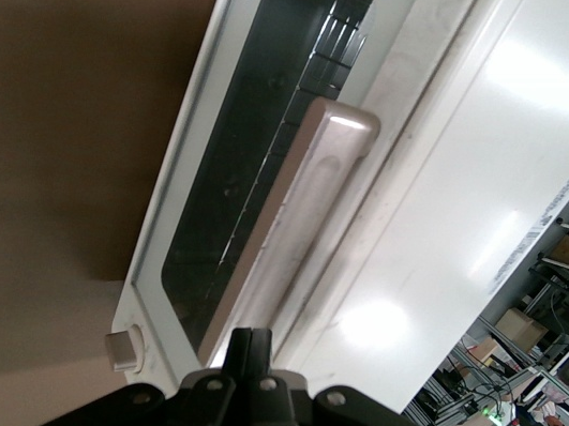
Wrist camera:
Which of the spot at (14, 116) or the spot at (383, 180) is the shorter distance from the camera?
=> the spot at (383, 180)
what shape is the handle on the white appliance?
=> Long bar with rounded edges
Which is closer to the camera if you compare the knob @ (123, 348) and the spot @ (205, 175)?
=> the spot @ (205, 175)
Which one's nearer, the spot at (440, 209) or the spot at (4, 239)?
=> the spot at (440, 209)
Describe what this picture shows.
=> A black gripper is in front of a white oven-like appliance with a dark window, a long pale handle and a knob, with cluttered shelving and cables off to the lower right.
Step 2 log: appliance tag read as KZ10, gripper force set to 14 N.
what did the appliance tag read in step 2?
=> The appliance tag read KZ10.
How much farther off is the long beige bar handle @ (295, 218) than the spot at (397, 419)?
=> about 6.8 cm
